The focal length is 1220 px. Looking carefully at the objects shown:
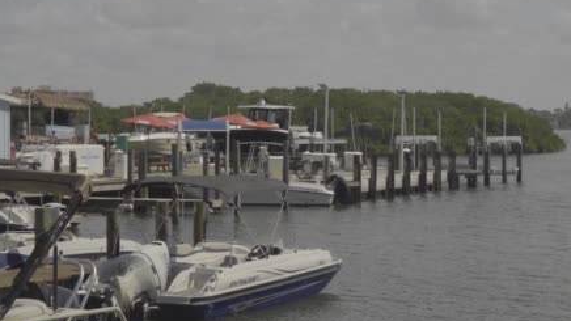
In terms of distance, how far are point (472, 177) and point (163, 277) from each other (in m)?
49.0

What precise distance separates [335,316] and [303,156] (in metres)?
37.3

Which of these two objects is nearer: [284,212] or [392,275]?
[392,275]

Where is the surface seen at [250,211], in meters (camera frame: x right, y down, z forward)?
(-1.14, 1.67, 39.91)

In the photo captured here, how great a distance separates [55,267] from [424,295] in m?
13.6

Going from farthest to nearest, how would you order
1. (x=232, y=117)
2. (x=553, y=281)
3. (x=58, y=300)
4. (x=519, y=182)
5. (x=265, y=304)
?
(x=519, y=182) → (x=232, y=117) → (x=553, y=281) → (x=265, y=304) → (x=58, y=300)

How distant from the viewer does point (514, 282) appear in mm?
31001

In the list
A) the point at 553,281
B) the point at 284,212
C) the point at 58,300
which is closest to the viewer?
the point at 58,300

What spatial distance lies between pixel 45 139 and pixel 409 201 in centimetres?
1795

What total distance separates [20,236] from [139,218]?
56.1 feet

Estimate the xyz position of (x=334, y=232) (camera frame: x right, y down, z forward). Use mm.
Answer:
(1777, 2606, 43926)

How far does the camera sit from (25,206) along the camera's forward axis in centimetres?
3482

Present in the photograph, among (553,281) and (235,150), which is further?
(235,150)

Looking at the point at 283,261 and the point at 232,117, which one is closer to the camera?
the point at 283,261

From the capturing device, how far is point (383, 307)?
26.8m

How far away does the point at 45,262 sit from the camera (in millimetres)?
22752

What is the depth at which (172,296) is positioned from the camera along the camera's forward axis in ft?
76.0

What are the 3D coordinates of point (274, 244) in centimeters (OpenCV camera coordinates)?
(-25, 188, 2724)

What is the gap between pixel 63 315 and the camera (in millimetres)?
16348

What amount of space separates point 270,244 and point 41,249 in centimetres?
1153

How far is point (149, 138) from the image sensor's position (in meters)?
60.4

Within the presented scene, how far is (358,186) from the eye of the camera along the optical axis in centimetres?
5675

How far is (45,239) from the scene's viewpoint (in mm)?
16037
